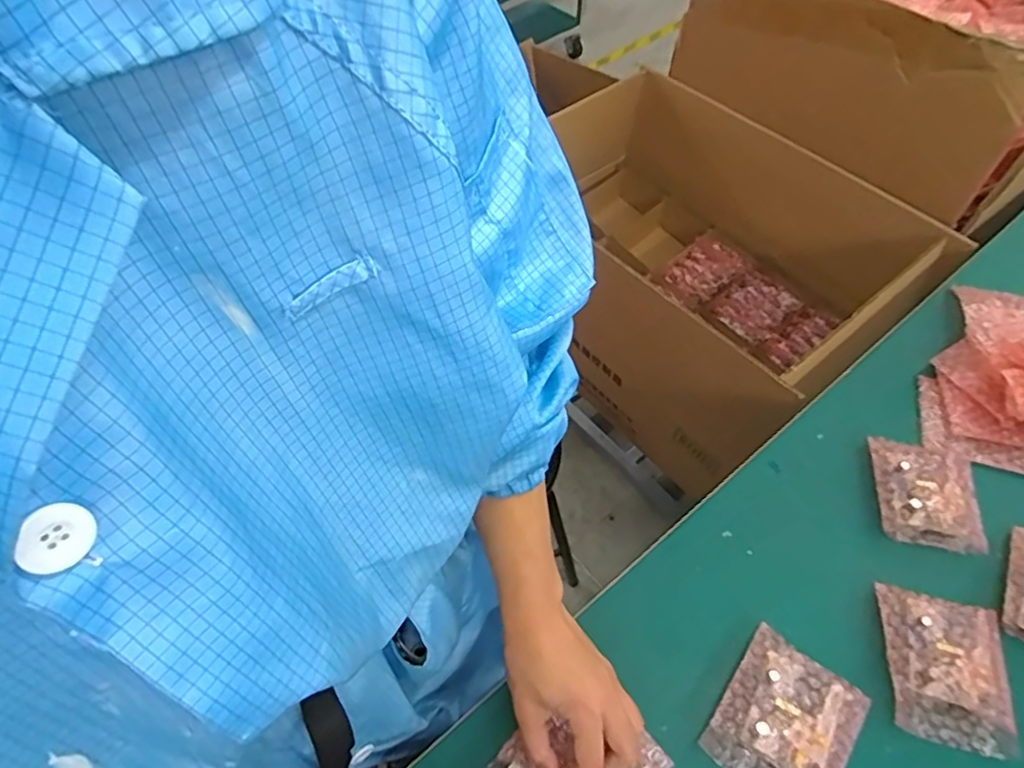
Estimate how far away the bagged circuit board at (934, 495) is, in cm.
61.3
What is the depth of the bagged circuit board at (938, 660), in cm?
51.8
